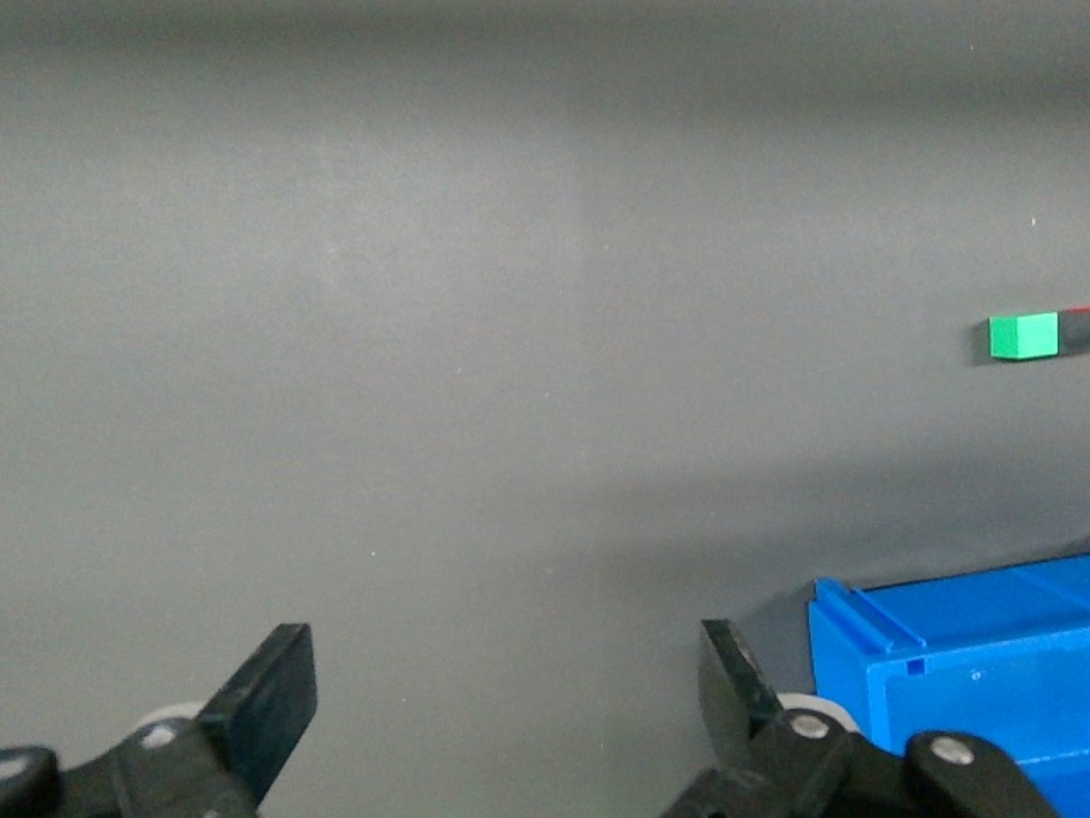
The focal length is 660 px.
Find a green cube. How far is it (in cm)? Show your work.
Location: (1019, 336)
Edges: (1023, 316), (1027, 359)
Size in the image = √((1027 - 1023)² + (359 - 316)²) = 43 px
True size ≈ 3.6 cm
Distance from the camera = focal length × true size / size in the image = 660 × 3.6 / 43 = 55.3 cm
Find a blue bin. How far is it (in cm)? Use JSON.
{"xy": [981, 655], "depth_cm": 46.8}
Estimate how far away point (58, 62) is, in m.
0.53
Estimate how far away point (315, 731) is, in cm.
61.7
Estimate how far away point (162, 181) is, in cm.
54.4
